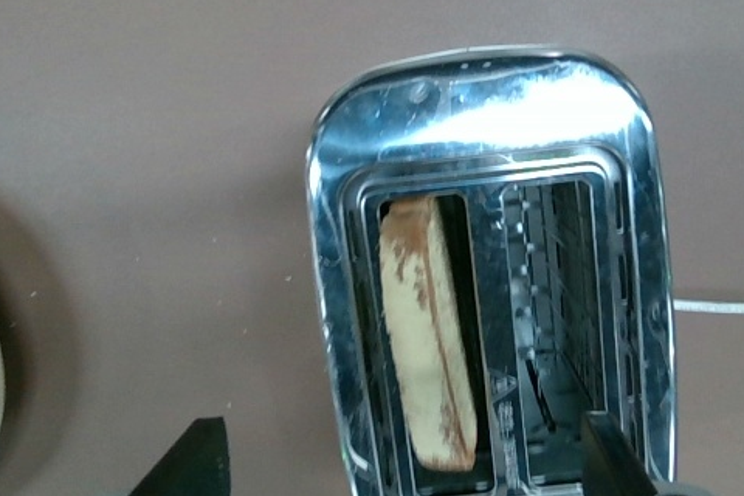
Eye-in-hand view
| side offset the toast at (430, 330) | right by 0.6 cm |
